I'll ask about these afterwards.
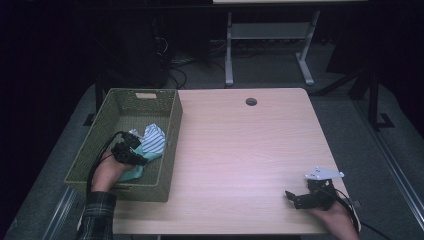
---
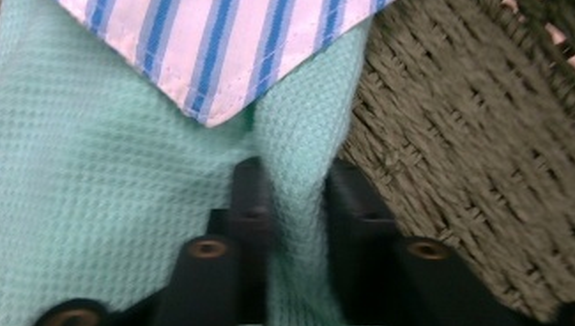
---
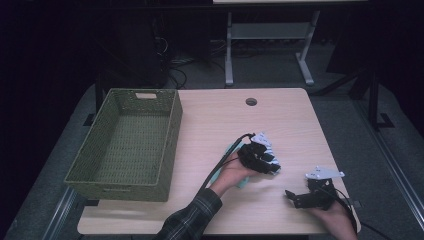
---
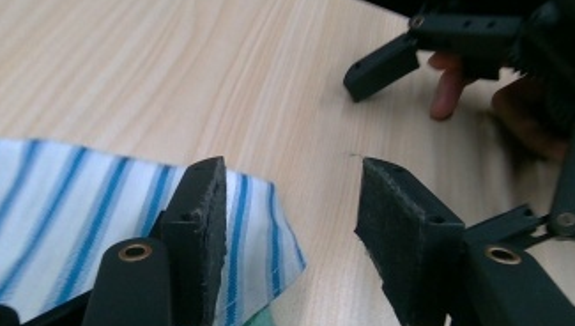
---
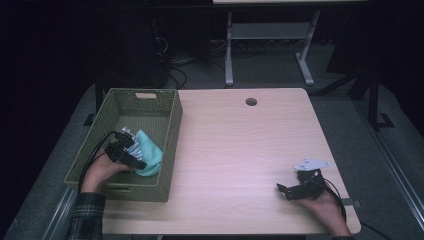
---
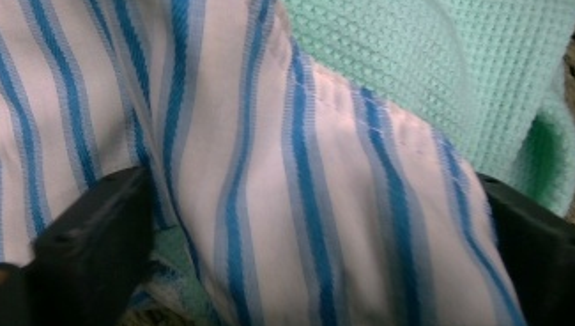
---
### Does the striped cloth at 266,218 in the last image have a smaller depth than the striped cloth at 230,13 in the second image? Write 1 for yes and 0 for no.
1

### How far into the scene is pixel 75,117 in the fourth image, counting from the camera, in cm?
16.8

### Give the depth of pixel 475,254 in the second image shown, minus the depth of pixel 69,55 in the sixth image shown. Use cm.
5.0

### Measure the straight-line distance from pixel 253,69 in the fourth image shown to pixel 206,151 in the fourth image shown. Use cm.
6.5

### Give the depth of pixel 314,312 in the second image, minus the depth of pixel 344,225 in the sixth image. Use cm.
2.9

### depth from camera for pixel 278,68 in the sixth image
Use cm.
6.8

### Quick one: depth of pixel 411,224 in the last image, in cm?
6.5

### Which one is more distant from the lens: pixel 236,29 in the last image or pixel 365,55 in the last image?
pixel 365,55 in the last image

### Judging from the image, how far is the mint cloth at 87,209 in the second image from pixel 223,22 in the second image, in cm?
5.7

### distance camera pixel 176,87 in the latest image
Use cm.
6.8

